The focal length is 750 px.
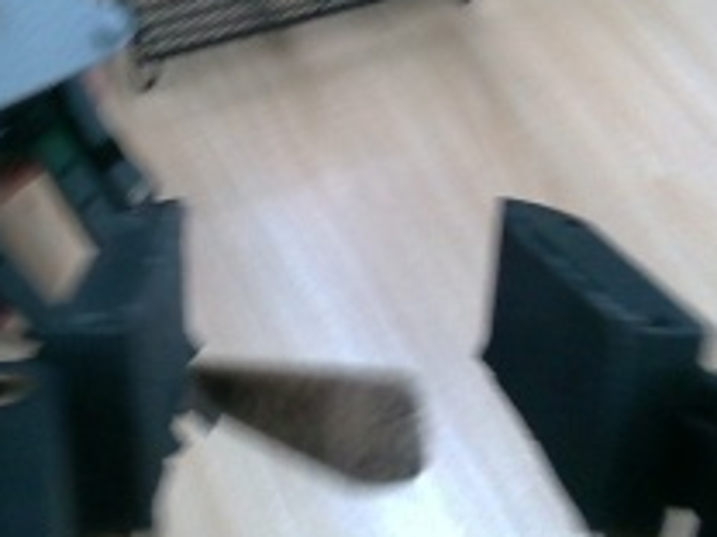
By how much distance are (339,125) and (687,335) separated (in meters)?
0.314

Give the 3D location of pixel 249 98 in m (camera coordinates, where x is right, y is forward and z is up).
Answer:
(-0.056, 0.379, 0.088)

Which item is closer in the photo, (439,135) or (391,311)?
(391,311)

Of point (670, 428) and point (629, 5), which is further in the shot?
point (629, 5)

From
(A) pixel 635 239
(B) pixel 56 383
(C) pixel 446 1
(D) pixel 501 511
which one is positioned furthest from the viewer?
(C) pixel 446 1

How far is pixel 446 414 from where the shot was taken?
0.317m

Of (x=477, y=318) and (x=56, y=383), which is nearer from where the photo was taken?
(x=56, y=383)

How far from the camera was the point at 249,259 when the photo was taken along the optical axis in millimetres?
338

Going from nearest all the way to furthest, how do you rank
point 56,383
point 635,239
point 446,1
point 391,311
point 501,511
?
1. point 56,383
2. point 501,511
3. point 391,311
4. point 635,239
5. point 446,1

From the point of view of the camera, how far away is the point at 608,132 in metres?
0.396

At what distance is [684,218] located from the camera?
0.376 meters

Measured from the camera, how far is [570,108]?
401mm

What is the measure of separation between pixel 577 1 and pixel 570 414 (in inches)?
15.98

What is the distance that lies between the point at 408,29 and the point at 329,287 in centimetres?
16.7

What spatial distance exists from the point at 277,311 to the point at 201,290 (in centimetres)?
3.5

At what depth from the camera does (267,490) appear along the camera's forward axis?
0.294 metres

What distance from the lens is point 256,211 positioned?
349 mm

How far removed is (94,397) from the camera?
76 mm

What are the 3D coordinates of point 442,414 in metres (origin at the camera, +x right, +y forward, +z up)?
(0.033, 0.317, -0.059)

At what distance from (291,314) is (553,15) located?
0.239 metres

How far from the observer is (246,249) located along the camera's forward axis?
1.116 ft

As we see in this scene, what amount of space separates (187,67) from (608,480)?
34.8cm

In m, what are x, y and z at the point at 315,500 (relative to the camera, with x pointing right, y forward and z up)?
(-0.017, 0.295, -0.089)
